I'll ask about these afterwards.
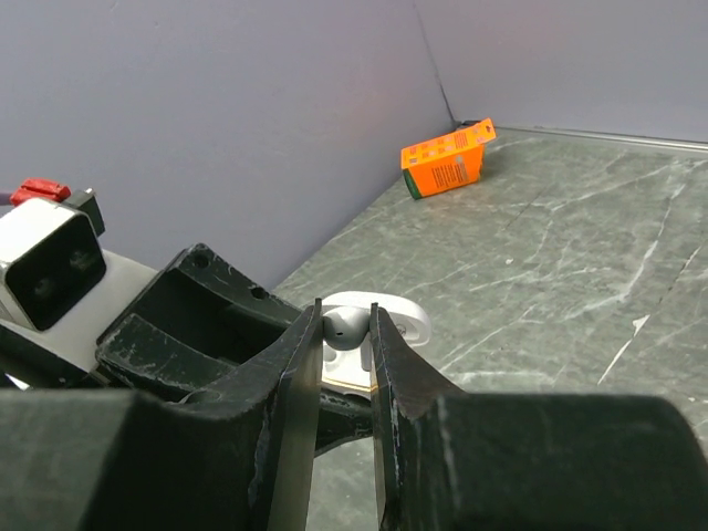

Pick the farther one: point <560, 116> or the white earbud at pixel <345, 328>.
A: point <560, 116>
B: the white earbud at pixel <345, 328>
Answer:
A
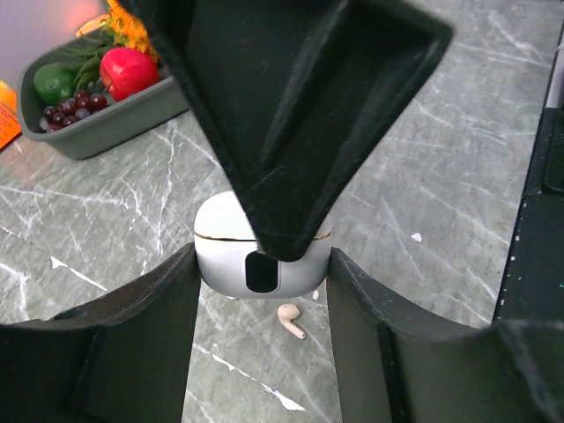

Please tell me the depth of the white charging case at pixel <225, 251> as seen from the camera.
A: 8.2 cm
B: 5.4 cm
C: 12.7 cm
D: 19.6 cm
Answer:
C
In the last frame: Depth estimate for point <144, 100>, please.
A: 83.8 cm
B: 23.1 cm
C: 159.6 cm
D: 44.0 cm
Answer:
D
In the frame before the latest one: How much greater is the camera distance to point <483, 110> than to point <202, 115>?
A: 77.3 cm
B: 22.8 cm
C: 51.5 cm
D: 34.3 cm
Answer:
B
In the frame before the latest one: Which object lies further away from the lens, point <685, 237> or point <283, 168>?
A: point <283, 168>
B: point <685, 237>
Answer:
A
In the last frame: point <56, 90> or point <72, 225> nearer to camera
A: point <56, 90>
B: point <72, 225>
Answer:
B
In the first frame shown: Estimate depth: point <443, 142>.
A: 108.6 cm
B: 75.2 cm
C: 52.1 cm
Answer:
B
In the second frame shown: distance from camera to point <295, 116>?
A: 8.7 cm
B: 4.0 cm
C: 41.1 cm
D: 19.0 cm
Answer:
A
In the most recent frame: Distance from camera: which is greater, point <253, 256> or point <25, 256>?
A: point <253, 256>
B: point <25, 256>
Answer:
B
